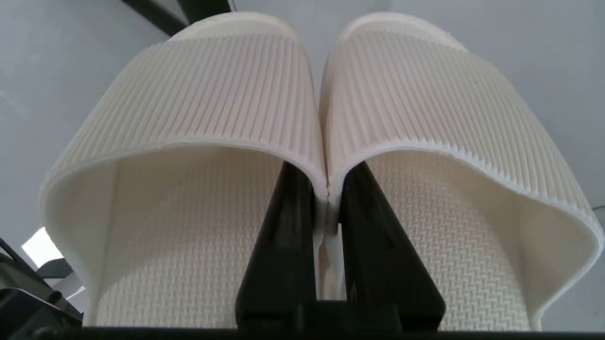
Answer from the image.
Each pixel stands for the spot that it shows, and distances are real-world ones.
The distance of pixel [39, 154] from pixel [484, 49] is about 38.5 inches.
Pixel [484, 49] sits 16.0 inches from the camera.
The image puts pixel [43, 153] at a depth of 30.3 inches.
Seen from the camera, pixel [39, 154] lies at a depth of 30.3 inches.
